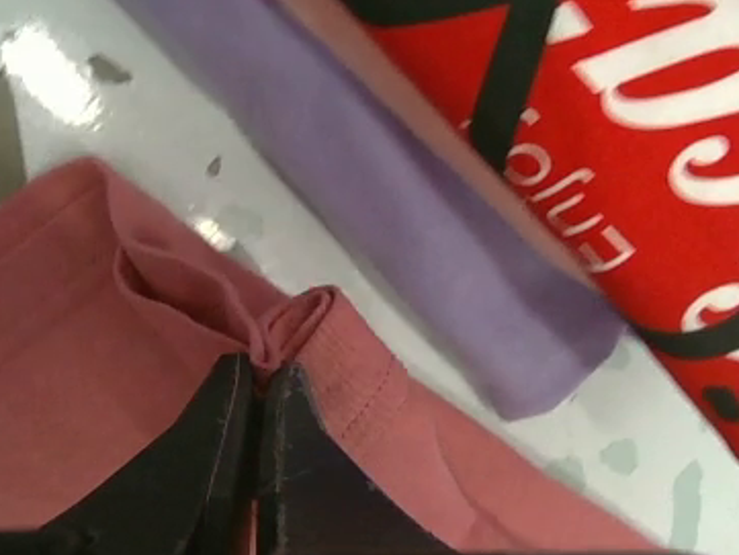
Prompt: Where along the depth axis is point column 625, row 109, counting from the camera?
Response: 5.7in

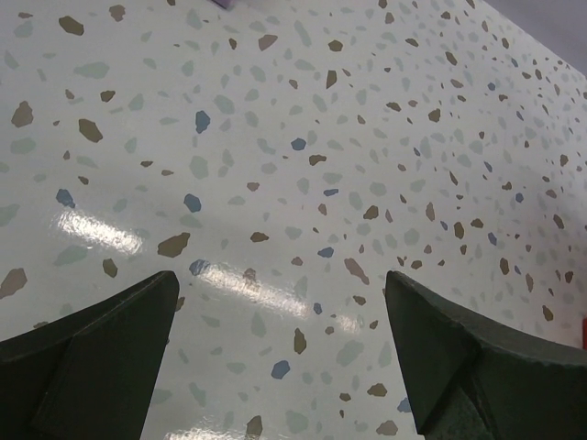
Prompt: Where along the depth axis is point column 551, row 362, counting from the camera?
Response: 2.3in

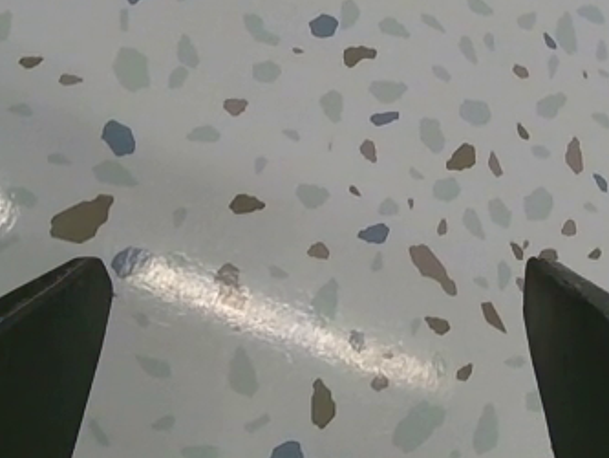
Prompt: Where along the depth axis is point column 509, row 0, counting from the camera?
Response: 15.2in

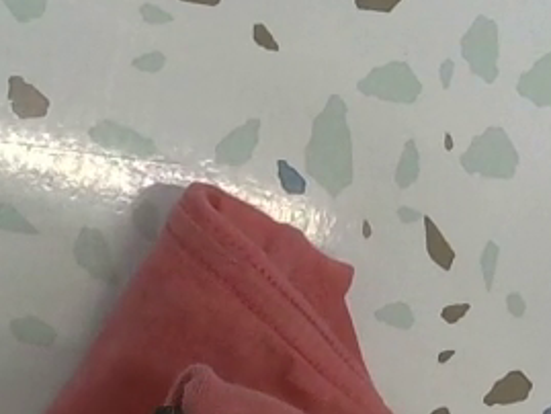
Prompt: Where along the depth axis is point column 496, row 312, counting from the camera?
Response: 10.1in

